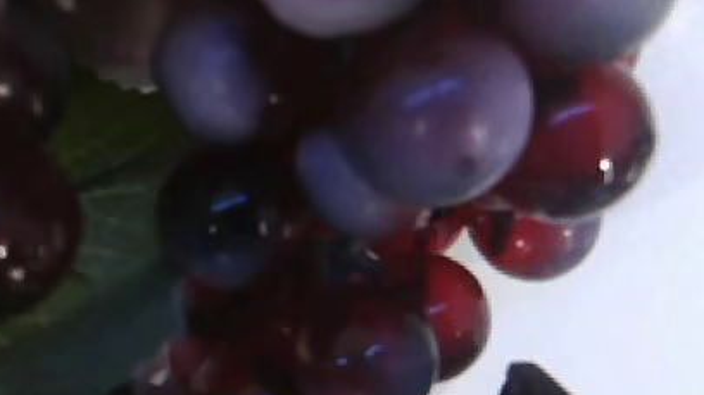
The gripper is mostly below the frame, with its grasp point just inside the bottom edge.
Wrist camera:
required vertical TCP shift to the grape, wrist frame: Up 3.6 centimeters.
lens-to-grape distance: 9.9 centimeters.
